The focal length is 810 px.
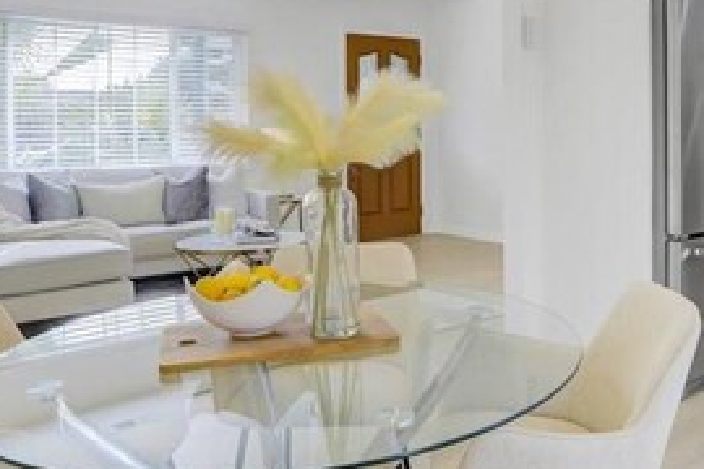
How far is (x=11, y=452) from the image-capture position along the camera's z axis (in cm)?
143

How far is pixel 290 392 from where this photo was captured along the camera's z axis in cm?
164

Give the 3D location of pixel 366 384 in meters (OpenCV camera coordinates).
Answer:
(0.04, 0.29, 1.67)

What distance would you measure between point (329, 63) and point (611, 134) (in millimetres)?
4760

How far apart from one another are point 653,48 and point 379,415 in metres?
2.35

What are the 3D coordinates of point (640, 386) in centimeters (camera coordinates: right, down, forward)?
(63, 33, 173)

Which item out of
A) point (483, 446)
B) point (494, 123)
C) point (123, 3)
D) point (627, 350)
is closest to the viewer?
point (483, 446)

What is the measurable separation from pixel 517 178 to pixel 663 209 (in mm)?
703

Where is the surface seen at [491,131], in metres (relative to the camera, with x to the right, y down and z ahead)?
(1.42, -1.04, 7.93)

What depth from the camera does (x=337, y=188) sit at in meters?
1.78

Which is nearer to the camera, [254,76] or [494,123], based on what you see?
[254,76]

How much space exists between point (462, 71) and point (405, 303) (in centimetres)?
619

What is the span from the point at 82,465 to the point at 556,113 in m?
2.75

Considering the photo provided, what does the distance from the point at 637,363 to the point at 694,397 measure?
5.99 feet

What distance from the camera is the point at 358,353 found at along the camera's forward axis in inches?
69.1

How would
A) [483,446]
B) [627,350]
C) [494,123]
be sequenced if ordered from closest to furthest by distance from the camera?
1. [483,446]
2. [627,350]
3. [494,123]

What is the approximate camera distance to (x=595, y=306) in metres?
3.54

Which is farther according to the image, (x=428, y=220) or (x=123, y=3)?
(x=428, y=220)

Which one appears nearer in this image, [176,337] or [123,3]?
[176,337]

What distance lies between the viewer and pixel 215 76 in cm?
724

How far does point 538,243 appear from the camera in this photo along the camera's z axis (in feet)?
12.1

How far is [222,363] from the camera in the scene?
1717 mm

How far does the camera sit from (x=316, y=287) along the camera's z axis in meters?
1.81
